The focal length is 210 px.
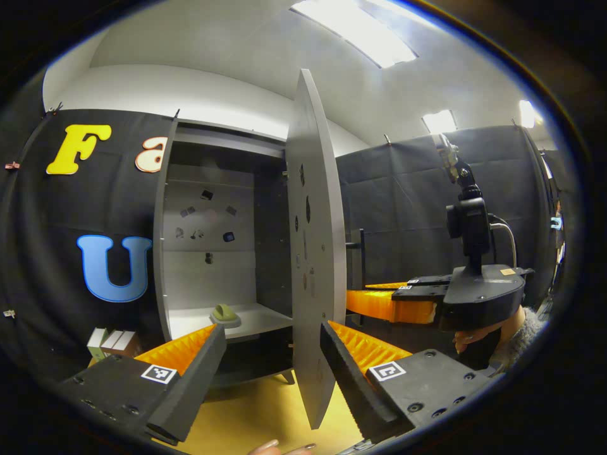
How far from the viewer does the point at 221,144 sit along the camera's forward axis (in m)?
0.50

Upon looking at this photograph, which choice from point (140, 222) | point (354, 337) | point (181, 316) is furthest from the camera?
point (140, 222)

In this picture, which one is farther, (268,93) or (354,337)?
(268,93)

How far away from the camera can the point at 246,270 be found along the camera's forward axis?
75.6 cm

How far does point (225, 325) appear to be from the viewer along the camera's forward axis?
17.94 inches

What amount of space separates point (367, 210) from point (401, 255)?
1.287 feet

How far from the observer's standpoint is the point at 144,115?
0.60 metres

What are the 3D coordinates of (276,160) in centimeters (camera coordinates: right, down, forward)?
(-8.3, -25.5, 63.4)

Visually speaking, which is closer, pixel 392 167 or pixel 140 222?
pixel 140 222

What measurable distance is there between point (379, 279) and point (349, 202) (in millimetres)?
577

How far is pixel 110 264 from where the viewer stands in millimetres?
473

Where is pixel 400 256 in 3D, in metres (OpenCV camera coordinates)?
(0.627, 0.201, 1.178)

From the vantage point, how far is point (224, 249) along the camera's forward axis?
714 millimetres

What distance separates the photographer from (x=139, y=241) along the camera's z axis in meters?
0.58

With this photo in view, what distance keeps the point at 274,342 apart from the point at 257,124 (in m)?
1.42

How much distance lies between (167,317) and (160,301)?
0.266 ft

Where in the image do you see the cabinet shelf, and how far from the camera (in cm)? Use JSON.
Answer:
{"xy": [252, 319], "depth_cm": 54.1}

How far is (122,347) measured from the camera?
0.824 feet
